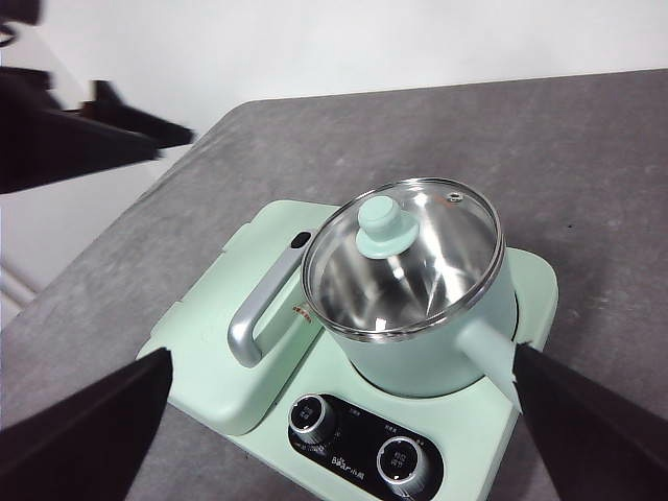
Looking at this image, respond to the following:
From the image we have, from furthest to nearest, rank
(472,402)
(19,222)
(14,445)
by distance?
1. (19,222)
2. (472,402)
3. (14,445)

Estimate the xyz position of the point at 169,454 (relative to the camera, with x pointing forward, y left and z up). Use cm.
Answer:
(48.8, 17.8, -21.2)

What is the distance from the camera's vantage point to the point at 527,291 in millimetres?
395

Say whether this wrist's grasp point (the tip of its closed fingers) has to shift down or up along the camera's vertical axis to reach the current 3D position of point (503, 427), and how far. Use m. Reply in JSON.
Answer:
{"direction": "down", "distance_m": 0.095}

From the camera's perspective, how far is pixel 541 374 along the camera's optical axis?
10.5 cm

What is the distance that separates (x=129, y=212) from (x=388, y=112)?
1.753 feet

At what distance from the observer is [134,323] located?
670 millimetres

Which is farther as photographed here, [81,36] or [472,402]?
[81,36]

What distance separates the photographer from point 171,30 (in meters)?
1.046

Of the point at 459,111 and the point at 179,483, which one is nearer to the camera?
the point at 179,483

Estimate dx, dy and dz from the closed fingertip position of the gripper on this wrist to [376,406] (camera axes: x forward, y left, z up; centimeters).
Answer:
(25.1, -2.6, -9.6)

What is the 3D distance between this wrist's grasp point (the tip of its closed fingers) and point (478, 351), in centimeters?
21.0

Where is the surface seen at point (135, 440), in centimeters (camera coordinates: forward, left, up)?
(10.4, 4.6, -4.2)

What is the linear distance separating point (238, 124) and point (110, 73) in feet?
1.853

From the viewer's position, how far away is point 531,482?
34.7 cm

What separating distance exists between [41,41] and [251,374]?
1335mm

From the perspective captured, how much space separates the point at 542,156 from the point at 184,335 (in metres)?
0.466

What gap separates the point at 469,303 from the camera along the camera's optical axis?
12.03 inches

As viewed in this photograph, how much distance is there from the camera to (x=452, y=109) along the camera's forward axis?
0.736 meters

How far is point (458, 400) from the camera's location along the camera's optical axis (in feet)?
1.157

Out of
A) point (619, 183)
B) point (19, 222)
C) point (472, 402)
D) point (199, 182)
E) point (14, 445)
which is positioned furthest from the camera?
point (19, 222)

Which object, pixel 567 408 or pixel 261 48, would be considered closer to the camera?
pixel 567 408

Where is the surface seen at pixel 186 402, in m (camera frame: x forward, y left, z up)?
(0.417, 0.138, -0.136)

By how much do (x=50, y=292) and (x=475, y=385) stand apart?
76.7 cm

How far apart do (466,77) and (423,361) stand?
0.588 metres

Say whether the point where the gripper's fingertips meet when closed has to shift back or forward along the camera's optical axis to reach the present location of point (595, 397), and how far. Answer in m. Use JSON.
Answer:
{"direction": "back", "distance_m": 0.032}

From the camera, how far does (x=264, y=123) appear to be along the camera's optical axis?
976 millimetres
